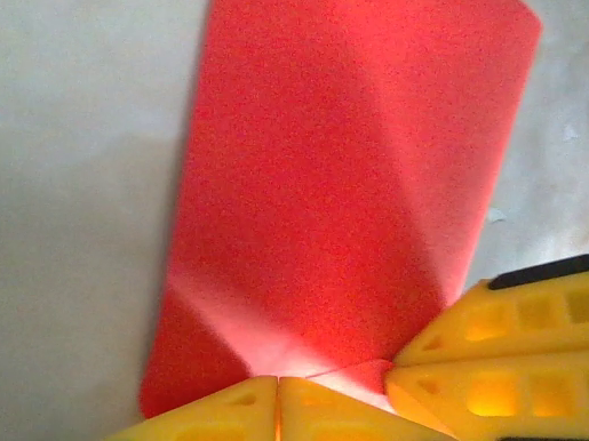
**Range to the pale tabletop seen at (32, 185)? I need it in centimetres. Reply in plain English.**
Roughly 5.7 centimetres.

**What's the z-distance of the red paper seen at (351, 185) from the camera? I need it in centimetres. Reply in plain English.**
Depth: 9.6 centimetres.

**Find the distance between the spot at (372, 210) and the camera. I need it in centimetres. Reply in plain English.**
Close to 10.3 centimetres.

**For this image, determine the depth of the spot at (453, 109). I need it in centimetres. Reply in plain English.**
It's 11.5 centimetres away.

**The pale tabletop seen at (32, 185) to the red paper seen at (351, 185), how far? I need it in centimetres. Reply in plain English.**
About 6.1 centimetres, straight-line.

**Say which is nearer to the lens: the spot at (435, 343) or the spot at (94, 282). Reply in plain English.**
The spot at (94, 282) is closest.

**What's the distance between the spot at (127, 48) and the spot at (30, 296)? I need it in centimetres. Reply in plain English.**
Roughly 3.7 centimetres.

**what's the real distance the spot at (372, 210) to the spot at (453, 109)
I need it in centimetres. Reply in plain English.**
Estimated: 3.6 centimetres.

